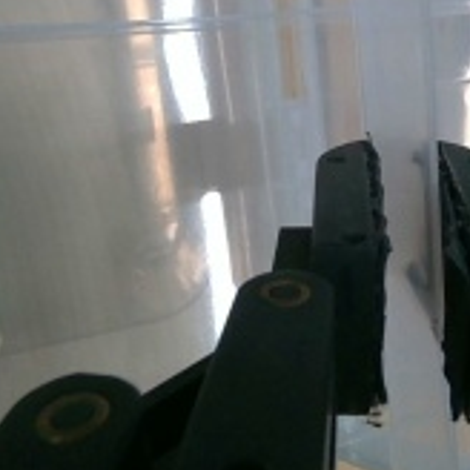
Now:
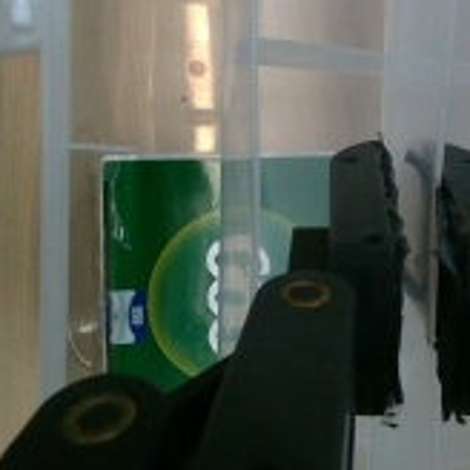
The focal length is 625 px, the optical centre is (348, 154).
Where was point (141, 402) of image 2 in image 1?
on the gripper
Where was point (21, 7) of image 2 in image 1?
out of view
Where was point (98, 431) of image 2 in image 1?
on the gripper
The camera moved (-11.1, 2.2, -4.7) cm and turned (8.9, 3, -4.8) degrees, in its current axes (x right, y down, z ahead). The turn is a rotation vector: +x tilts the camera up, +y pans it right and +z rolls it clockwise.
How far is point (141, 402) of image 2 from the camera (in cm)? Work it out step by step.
Same point in image 1: it moves with the camera, so can't triangulate
Depth by eye ≈ 5.8 cm
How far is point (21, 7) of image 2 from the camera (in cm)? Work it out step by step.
Same point in image 1: out of view, so can't triangulate
Depth by eye ≈ 14.9 cm
